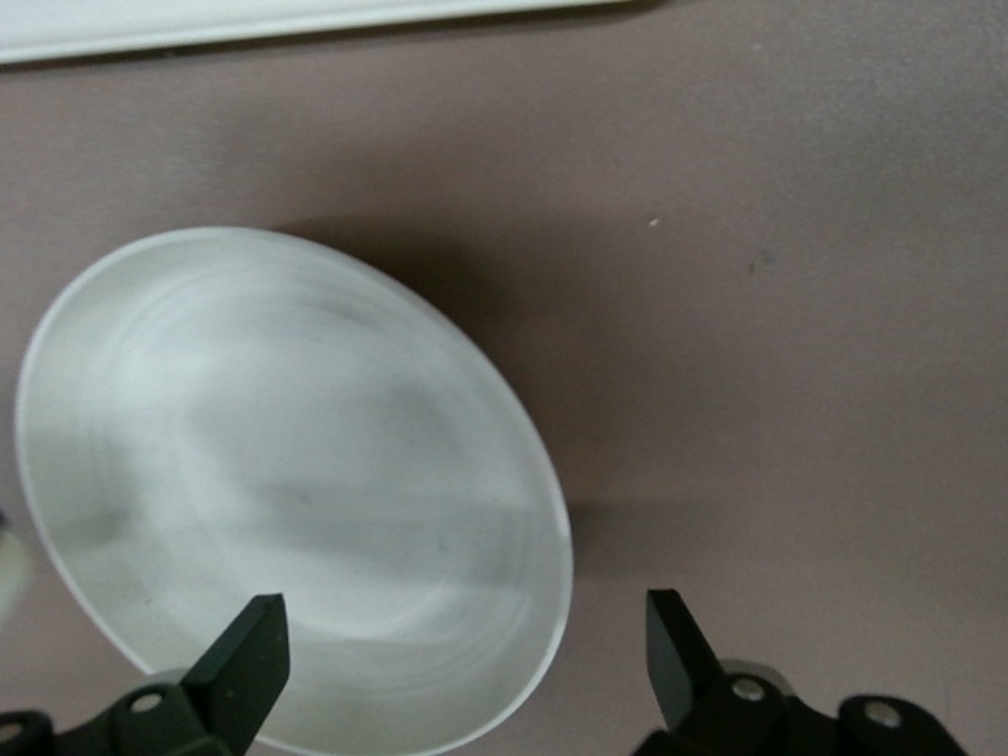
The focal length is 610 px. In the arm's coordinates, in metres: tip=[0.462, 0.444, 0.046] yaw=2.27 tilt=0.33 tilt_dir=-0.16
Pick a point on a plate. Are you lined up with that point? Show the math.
Plate: at (254, 418)
Where the gripper would land: (503, 525)
Gap right in the picture ≈ -0.090 m
Gap up in the picture ≈ 0.030 m
Picture right, in the arm's axes = (cos(yaw), sin(yaw)) = (cos(2.27), sin(2.27)) = (-0.644, 0.765)
Picture up, in the arm's axes = (-sin(yaw), cos(yaw)) = (-0.765, -0.644)
Move = gap right · picture right + gap up · picture up = -0.090 · (-0.644, 0.765) + 0.030 · (-0.765, -0.644) = (0.035, -0.088) m
Target = tip + move = (0.462, 0.444) + (0.035, -0.088) = (0.497, 0.356) m
Distance to move = √(0.035² + (-0.088)²) = 0.095 m
Lined up (within 0.02 m)? 0.095 ≥ 0.02, so no
